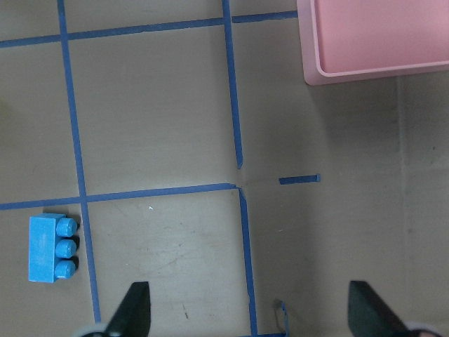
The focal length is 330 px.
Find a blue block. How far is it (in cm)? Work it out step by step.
Pixel: (50, 250)
Edges: (51, 282), (53, 213)
Span in pixels = sqrt((53 - 51)**2 + (282 - 213)**2) = 69 px
Actual span ~ 10.0 cm
Distance from the camera = focal length * actual span / span in pixels = 330 * 10.0 / 69 = 47.8 cm
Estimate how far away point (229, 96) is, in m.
0.483
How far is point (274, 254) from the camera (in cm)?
50.7
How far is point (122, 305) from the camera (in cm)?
12.1
